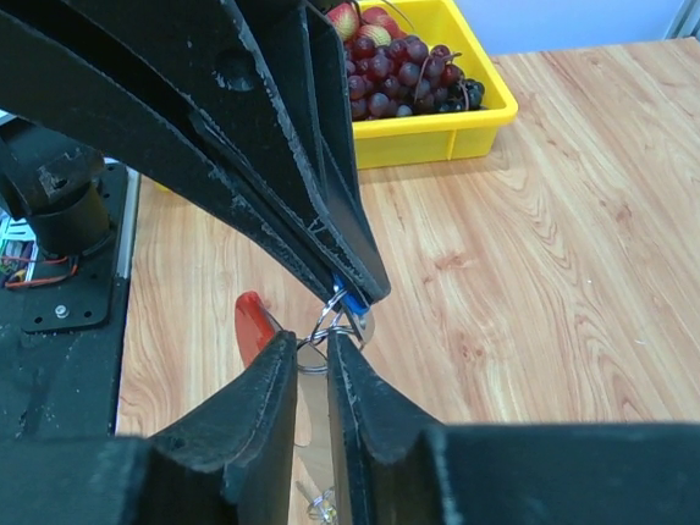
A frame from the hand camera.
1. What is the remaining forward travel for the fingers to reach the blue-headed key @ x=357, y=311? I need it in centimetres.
0.6 cm
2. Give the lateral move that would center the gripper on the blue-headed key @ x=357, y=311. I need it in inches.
Right by 0.7 in
